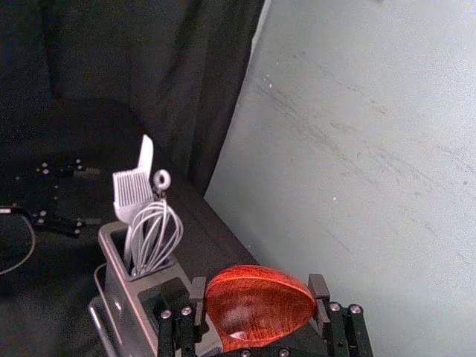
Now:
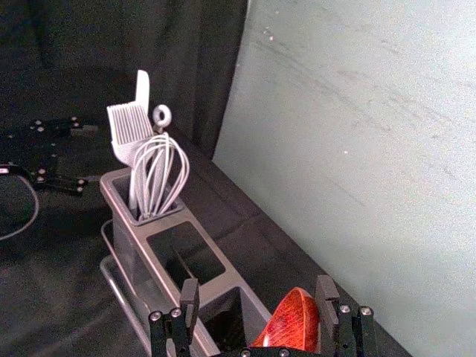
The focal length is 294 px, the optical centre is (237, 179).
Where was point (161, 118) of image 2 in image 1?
[161, 181]
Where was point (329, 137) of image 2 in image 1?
[319, 182]
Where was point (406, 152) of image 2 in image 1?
[391, 205]
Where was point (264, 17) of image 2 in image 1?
[265, 66]
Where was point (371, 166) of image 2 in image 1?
[358, 215]
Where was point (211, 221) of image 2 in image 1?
[200, 263]
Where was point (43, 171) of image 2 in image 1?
[44, 213]
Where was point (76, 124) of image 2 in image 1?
[79, 167]
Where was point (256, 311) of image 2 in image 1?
out of view
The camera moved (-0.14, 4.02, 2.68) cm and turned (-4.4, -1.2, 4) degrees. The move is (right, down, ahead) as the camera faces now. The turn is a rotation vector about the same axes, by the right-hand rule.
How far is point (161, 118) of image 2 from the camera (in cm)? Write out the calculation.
In image 1: (161, 181)
Lens distortion: small
Without the rotation = (161, 181) rotated by (4.4, 1.2, -4) degrees = (167, 164)
Shift in y = 164 − 118 = 46 px
Pixels from centre = 164 − 179 = -15 px
Depth = (focal length × move down − pixels from centre × move ahead) / shift = (294 × 4.02 − (-15) × 2.68) / 46 = (1181.88 − (-40.2)) / 46 = 1222.08 / 46 = 26.6 cm
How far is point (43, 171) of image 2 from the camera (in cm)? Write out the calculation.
In image 1: (44, 213)
Lens distortion: small
Without the rotation = (44, 213) rotated by (4.4, 1.2, -4) degrees = (56, 203)
Shift in y = 203 − 171 = 32 px
Pixels from centre = 203 − 179 = 24 px
Depth = (focal length × move down − pixels from centre × move ahead) / shift = (294 × 4.02 − 24 × 2.68) / 32 = (1181.88 − 64.32) / 32 = 1117.56 / 32 = 34.9 cm
